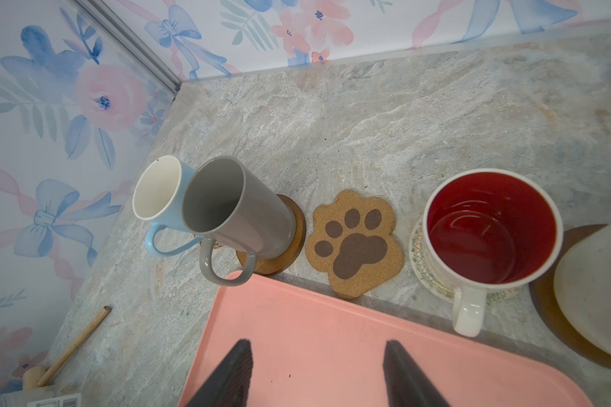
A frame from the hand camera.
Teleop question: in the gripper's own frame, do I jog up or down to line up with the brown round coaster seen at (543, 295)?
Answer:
The gripper should go down.
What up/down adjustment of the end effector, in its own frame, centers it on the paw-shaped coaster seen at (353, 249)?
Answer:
Move the gripper 7.7 cm down.
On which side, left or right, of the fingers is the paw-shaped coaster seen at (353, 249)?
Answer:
Right, that's it.
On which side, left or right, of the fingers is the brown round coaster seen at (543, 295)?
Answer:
Right, that's it.
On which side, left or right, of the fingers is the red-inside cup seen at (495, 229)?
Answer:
Right, that's it.
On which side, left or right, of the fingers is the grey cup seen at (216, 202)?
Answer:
Left, that's it.
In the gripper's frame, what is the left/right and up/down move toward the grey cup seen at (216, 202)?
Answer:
To line the gripper up with the grey cup seen at (216, 202) in its own frame, it should move 11.5 cm left and 3.0 cm down.
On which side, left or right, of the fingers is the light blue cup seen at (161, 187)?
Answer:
Left, that's it.
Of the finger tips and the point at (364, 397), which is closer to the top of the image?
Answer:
The finger tips are closer to the top edge than the point at (364, 397).
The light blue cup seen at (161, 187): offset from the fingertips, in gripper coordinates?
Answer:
Move 21.4 cm left, 3.4 cm down and 26.3 cm forward.
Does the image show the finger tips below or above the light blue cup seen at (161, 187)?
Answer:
In the image, the finger tips are below the light blue cup seen at (161, 187).
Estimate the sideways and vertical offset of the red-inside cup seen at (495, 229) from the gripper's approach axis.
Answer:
The sideways and vertical offset from the gripper's axis to the red-inside cup seen at (495, 229) is 17.6 cm right and 3.0 cm down.
